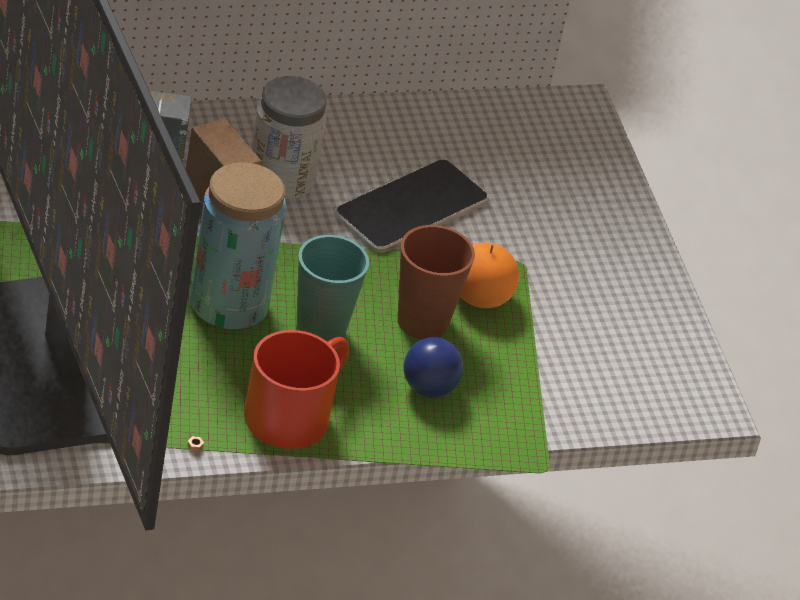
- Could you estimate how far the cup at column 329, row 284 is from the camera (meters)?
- Seen from the camera, the cup at column 329, row 284 lies at a depth of 3.13 m.
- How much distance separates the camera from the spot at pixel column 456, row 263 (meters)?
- Looking through the camera, the spot at pixel column 456, row 263 is about 3.22 m away.
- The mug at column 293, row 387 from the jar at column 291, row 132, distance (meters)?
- The 3D distance between the mug at column 293, row 387 and the jar at column 291, row 132 comes to 0.34 m.
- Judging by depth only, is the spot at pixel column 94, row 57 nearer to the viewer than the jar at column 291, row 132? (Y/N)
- Y
